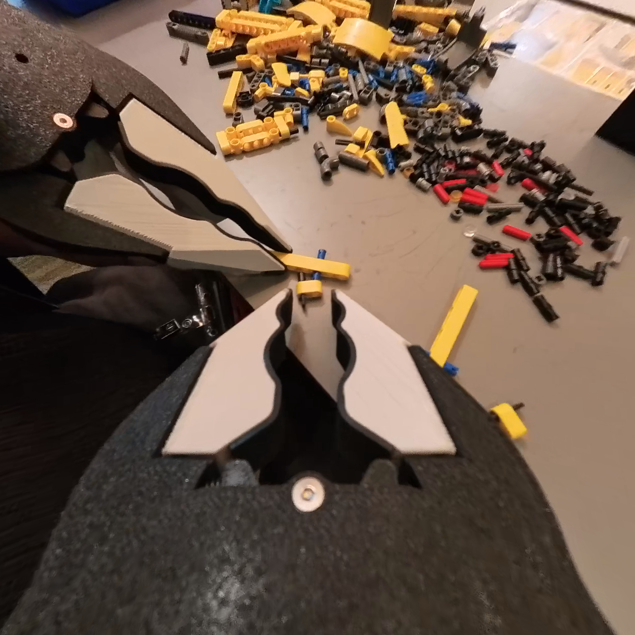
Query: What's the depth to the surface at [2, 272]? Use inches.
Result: 11.0 inches
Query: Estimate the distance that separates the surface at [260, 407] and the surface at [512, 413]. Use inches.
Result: 4.9 inches
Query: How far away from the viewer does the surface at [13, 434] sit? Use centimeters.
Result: 12.2 centimeters
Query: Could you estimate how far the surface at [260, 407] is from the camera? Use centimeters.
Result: 7.3 centimeters
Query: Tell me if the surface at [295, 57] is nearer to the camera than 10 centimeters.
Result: No
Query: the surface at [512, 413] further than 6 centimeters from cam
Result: Yes
